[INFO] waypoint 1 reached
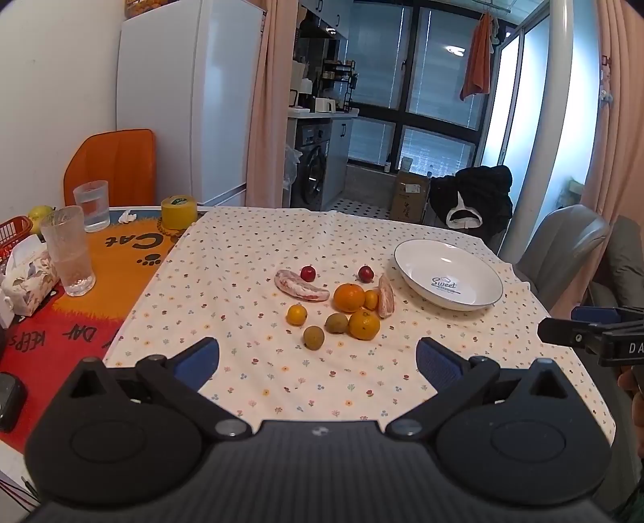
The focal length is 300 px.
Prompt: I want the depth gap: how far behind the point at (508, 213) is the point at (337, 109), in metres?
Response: 1.26 m

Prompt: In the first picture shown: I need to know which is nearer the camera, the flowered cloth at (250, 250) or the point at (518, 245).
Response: the flowered cloth at (250, 250)

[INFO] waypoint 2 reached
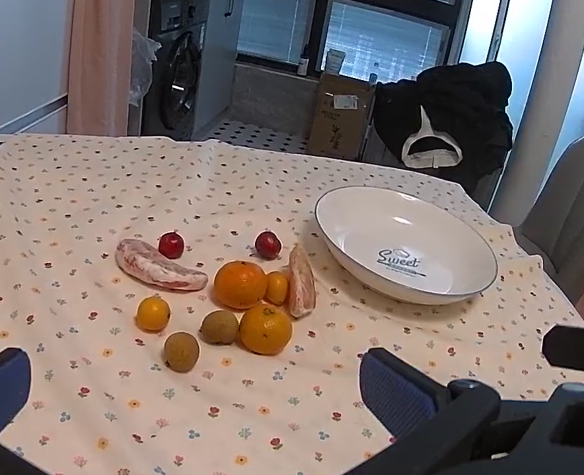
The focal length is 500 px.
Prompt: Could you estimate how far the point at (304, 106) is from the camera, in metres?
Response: 2.98 m

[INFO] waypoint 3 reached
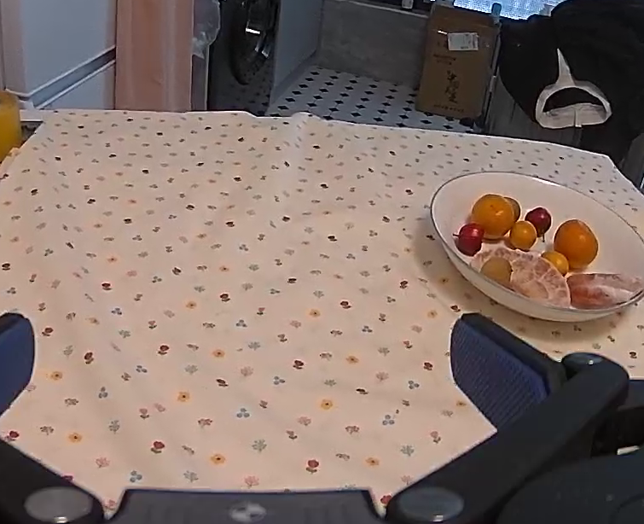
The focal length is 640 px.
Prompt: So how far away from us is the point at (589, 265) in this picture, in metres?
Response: 0.55 m

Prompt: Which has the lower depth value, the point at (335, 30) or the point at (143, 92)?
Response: the point at (143, 92)

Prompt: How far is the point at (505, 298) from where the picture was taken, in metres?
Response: 0.47 m

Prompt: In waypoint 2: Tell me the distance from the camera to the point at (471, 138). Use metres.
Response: 1.38 m

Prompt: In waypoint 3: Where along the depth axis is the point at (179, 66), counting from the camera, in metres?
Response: 1.48 m

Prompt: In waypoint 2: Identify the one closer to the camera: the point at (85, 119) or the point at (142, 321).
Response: the point at (142, 321)

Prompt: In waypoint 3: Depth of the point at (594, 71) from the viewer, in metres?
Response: 1.32 m

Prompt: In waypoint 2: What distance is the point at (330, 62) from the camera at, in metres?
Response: 2.90 m

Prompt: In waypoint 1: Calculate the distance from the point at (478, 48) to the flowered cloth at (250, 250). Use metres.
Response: 2.30 m

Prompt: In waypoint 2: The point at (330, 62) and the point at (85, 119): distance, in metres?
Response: 1.91 m

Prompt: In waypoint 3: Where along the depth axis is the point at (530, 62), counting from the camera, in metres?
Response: 1.36 m

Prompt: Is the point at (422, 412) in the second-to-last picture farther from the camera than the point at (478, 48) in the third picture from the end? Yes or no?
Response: no

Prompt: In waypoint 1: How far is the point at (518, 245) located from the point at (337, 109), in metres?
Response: 1.98 m

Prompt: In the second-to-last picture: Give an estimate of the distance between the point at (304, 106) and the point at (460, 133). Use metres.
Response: 1.71 m

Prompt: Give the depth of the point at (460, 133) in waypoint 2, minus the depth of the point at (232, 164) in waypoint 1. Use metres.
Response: 0.19 m

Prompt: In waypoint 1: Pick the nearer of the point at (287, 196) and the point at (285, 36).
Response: the point at (285, 36)

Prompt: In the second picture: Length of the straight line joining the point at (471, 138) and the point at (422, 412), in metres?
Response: 1.41 m

